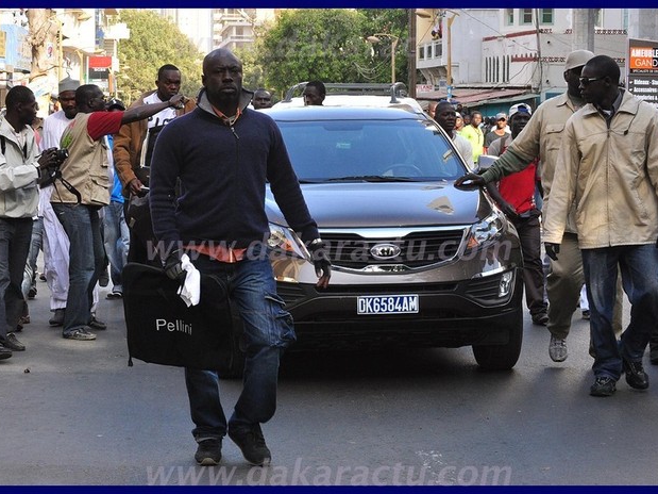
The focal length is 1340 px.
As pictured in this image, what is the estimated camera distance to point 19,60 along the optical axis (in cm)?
5391

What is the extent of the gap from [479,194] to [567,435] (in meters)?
2.33

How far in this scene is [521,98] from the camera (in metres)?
58.1

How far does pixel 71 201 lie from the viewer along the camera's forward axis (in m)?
9.82

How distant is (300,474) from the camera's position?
5879 millimetres

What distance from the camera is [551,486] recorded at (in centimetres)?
565

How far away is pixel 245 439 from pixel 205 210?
104 cm

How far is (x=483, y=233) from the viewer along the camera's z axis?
8.05 meters

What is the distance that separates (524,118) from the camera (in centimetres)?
1249

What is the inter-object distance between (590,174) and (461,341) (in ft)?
4.16

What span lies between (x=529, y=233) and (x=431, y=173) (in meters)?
1.78

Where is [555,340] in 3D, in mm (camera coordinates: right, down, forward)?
(1453, 597, 8628)

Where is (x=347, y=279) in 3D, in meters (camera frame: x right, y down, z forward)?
(0.10, 0.19, 7.72)

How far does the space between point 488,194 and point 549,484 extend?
3.57m

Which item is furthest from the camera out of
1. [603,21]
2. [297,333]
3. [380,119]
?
[603,21]

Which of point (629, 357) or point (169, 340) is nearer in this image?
point (169, 340)

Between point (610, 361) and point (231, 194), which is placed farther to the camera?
point (610, 361)

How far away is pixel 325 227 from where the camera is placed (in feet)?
25.8

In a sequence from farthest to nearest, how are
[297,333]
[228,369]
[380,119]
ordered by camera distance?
[380,119], [297,333], [228,369]

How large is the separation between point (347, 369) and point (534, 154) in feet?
6.04

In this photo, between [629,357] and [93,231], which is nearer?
[629,357]

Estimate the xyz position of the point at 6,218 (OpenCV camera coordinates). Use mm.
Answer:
(-2188, -191, 9129)

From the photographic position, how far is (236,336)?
7788 millimetres
